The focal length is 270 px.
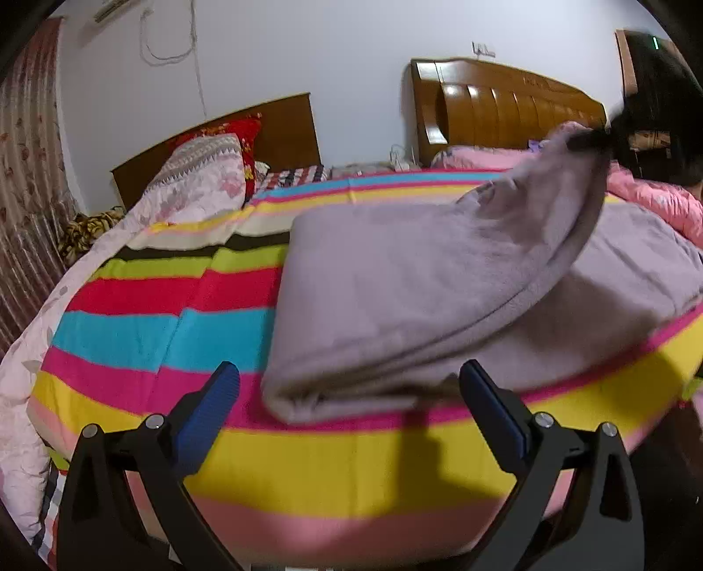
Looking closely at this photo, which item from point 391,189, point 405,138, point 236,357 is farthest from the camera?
point 405,138

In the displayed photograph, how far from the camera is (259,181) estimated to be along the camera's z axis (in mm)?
1270

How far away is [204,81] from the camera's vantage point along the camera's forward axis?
1.08 meters

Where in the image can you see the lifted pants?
[418, 281]

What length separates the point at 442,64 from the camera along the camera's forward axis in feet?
3.59

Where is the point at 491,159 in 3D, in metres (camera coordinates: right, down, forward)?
(0.650, -0.595, 1.017)

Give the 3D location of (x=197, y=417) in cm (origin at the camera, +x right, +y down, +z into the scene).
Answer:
(-4.9, 4.1, 7.1)

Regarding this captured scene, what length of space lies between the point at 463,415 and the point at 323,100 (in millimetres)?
1636

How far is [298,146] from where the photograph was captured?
1.40 m

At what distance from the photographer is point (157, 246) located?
1.131 feet

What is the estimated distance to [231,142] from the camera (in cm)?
103.8

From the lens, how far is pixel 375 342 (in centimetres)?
11.5

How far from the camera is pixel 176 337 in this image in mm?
192

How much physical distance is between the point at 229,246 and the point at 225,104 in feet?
4.87

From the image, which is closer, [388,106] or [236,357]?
[236,357]

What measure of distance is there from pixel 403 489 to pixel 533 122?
1.98m

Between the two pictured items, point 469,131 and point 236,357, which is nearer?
point 236,357

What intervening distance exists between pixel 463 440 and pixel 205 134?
5.277ft
